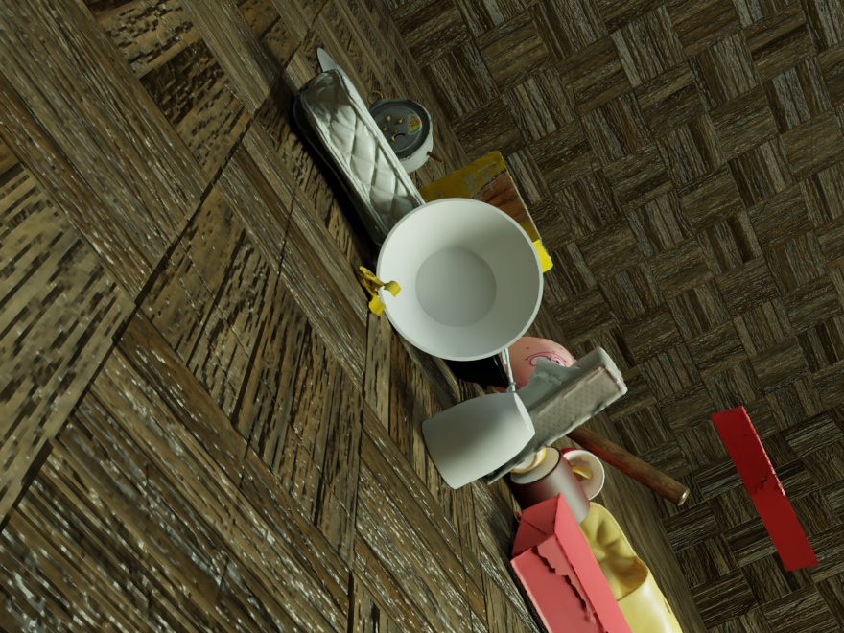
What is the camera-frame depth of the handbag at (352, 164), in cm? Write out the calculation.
Edge pixels: (308, 81), (396, 224)
Actual size across the view ≈ 18.4 cm
Apparent size = √((396 - 308)² + (224 - 81)²) = 168 px
Focal length ≈ 880 px
Depth = focal length · actual size / apparent size = 880 · 18.4 / 168 = 96.4 cm
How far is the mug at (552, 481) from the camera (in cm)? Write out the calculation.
Edge pixels: (545, 448), (585, 517)
Actual size across the view ≈ 9.9 cm
Apparent size = √((585 - 545)² + (517 - 448)²) = 80 px
Depth = focal length · actual size / apparent size = 880 · 9.9 / 80 = 108.9 cm
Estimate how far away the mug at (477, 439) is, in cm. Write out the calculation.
Edge pixels: (432, 459), (527, 412)
Actual size across the view ≈ 10.2 cm
Apparent size = √((527 - 432)² + (459 - 412)²) = 106 px
Depth = focal length · actual size / apparent size = 880 · 10.2 / 106 = 84.7 cm
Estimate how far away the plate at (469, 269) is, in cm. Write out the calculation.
Edge pixels: (374, 272), (542, 272)
Actual size across the view ≈ 17.7 cm
Apparent size = 542 - 374 = 168 px
Depth = focal length · actual size / apparent size = 880 · 17.7 / 168 = 92.7 cm
